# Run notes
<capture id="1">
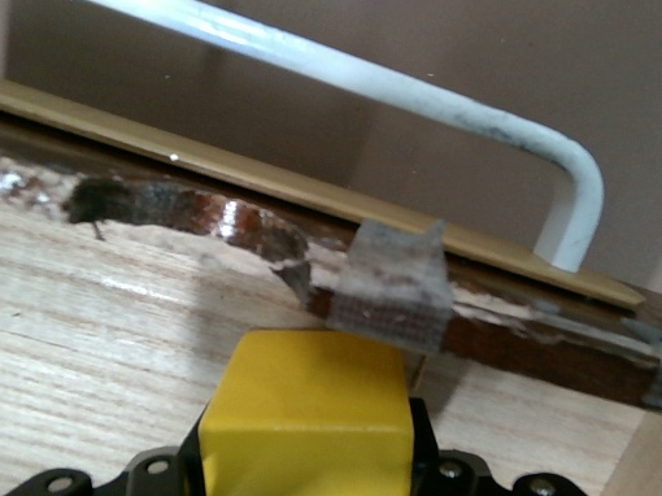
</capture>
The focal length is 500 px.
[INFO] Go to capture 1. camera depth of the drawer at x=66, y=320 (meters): 0.158
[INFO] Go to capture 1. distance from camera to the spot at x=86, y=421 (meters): 0.169
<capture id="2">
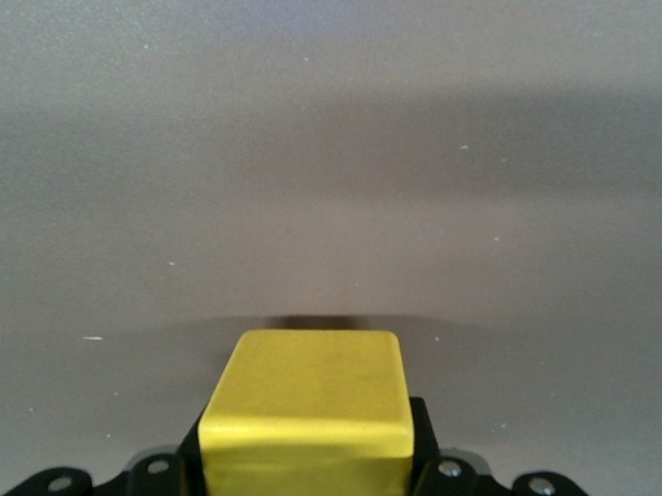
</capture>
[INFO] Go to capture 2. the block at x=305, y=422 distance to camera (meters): 0.120
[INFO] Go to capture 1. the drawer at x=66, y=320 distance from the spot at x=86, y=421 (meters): 0.036
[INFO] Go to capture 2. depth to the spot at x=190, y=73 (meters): 0.152
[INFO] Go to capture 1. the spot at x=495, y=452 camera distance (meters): 0.173
